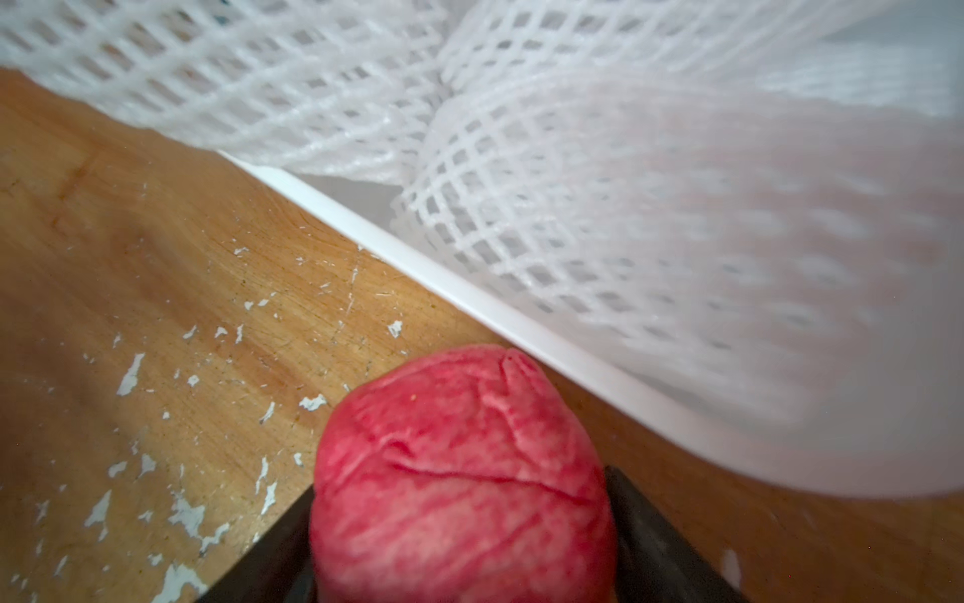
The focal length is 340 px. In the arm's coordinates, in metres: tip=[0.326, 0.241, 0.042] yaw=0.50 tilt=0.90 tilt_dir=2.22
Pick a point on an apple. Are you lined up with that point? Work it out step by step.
Apple: at (459, 470)
Going straight down, the gripper lands at: (473, 486)
Gap right in the image ~ 0.004 m
Gap up in the image ~ 0.005 m
Image right, in the arm's axes = (cos(yaw), sin(yaw)) = (cos(0.50), sin(0.50)) = (0.878, 0.479)
Image up, in the arm's axes = (-sin(yaw), cos(yaw)) = (-0.479, 0.878)
Move = gap right * image right + gap up * image up = 0.004 * (0.878, 0.479) + 0.005 * (-0.479, 0.878) = (0.001, 0.006) m
Goal = tip + move = (0.326, 0.241) + (0.001, 0.006) = (0.327, 0.247) m
Distance to move = sqrt(0.001**2 + 0.006**2) = 0.006 m
Lined up (within 0.02 m)? 0.006 < 0.02, so yes
